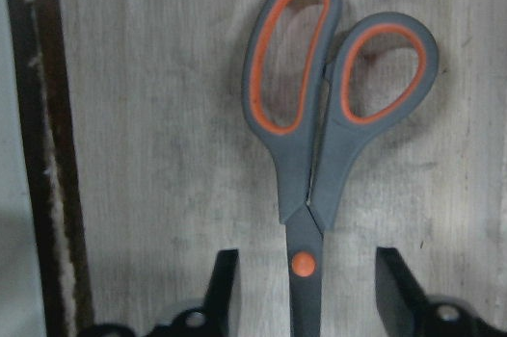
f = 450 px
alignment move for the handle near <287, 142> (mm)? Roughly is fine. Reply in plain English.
6 mm to the left and 40 mm up to line up with the handle near <287, 142>.
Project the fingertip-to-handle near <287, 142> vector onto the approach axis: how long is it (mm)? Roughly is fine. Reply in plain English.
Roughly 38 mm ahead of the tips.
